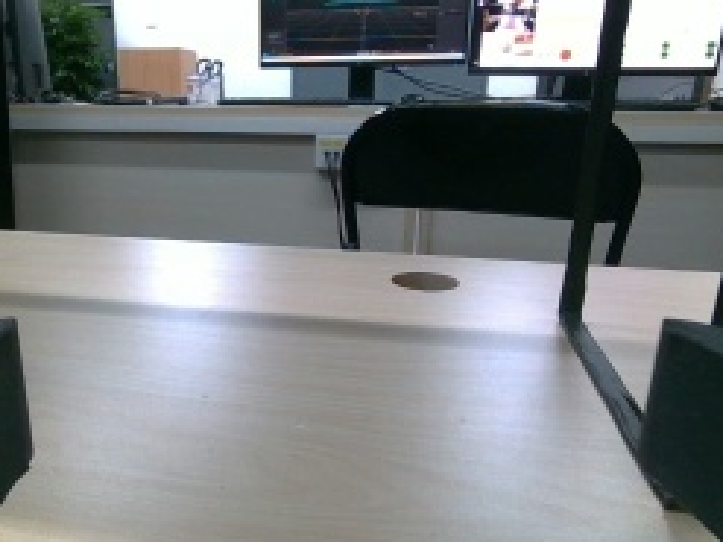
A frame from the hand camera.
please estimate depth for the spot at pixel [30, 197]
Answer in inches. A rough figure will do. roughly 67 inches
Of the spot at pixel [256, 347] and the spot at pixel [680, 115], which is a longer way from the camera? the spot at pixel [680, 115]
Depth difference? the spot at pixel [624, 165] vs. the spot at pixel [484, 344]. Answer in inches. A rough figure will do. roughly 23 inches
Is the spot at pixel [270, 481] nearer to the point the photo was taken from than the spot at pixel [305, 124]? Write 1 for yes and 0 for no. 1
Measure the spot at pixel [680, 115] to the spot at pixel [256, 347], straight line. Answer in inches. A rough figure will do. roughly 56 inches
